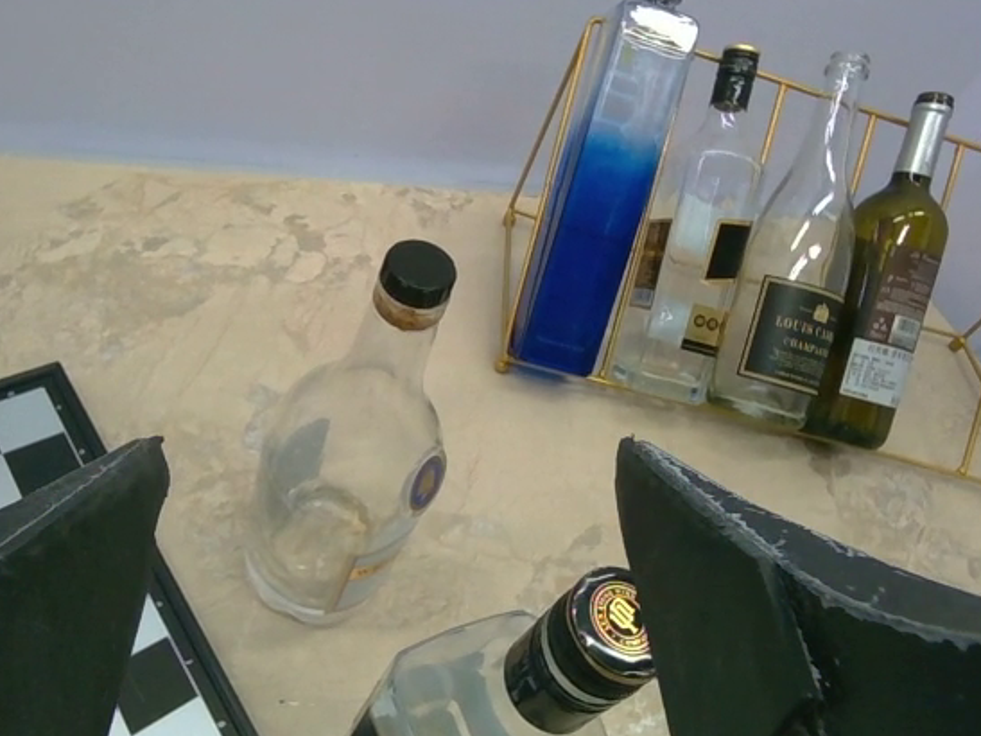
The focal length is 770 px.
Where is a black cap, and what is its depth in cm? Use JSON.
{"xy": [416, 277], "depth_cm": 28.8}
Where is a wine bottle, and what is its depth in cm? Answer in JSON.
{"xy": [902, 221], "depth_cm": 60.0}
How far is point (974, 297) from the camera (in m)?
0.839
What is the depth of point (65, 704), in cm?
10.1
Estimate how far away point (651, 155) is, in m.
0.563
